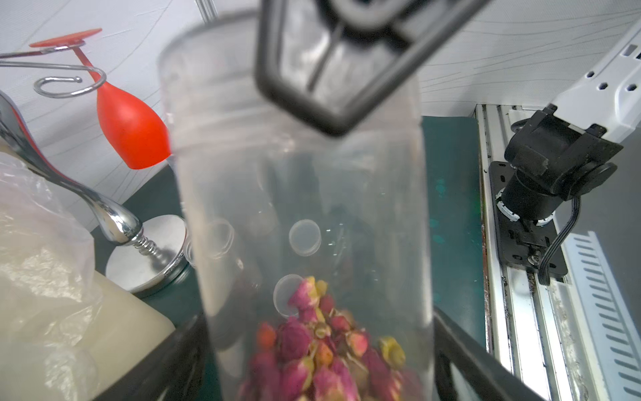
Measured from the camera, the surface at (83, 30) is 429 millimeters away.
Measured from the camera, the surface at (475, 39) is 470 millimeters away.
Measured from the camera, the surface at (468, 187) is 400 millimeters away.
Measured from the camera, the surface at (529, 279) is 293 millimeters away.
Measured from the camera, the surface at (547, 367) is 238 millimeters away.
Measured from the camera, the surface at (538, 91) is 502 millimeters away.
